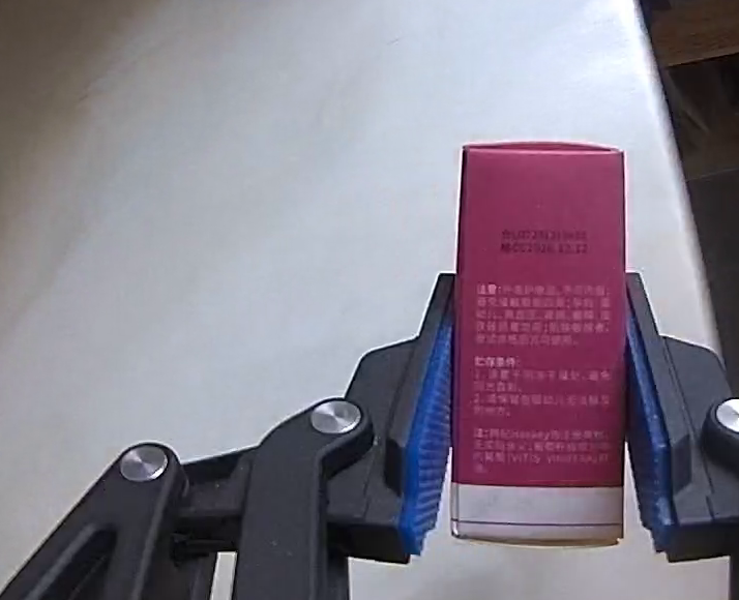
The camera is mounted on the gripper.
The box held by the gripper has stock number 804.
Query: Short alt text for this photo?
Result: Gripper holding a magenta box
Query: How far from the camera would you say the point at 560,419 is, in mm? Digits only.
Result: 97
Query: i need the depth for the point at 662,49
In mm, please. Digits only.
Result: 566
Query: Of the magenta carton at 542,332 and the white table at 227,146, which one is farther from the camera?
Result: white table
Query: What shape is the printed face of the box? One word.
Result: Rectangle
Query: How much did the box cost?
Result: Can't tell from the photo.
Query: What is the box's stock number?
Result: The box's stock number is 804.
